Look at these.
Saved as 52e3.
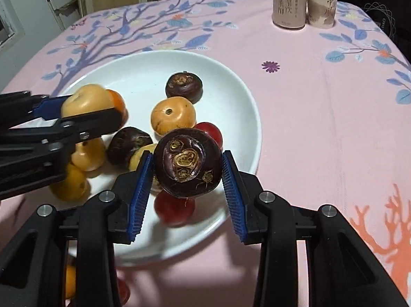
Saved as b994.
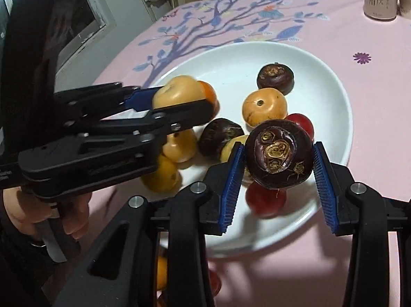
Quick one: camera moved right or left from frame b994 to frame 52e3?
Right.
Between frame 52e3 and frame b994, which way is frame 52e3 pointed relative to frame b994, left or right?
Right.
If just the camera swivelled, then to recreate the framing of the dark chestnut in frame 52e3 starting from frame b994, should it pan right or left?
Right.
